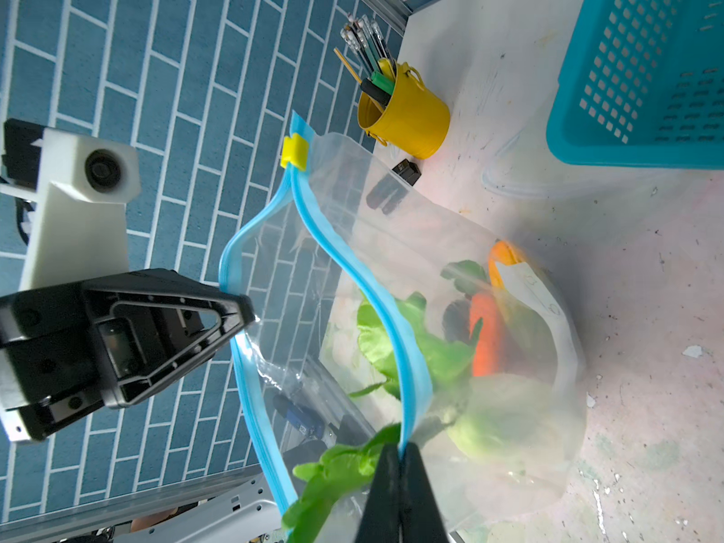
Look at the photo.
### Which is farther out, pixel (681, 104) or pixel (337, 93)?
Pixel (337, 93)

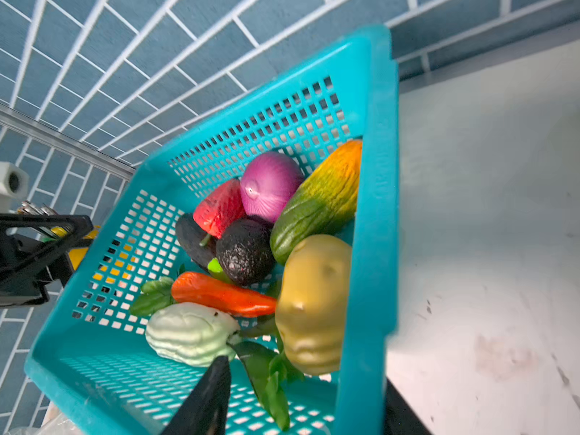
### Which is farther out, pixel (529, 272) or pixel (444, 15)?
Pixel (444, 15)

